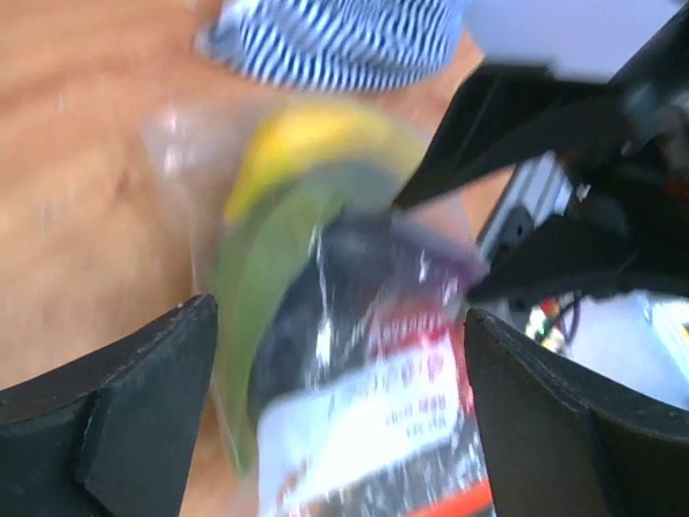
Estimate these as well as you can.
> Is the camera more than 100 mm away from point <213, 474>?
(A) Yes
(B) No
A
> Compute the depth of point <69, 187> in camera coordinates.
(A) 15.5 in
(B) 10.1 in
B
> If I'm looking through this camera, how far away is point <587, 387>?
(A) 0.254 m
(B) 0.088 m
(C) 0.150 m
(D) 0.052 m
B
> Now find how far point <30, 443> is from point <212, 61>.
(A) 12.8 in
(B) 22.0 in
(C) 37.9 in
A
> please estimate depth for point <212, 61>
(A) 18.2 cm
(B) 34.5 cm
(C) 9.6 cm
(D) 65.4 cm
B
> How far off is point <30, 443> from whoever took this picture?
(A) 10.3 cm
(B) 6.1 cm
B
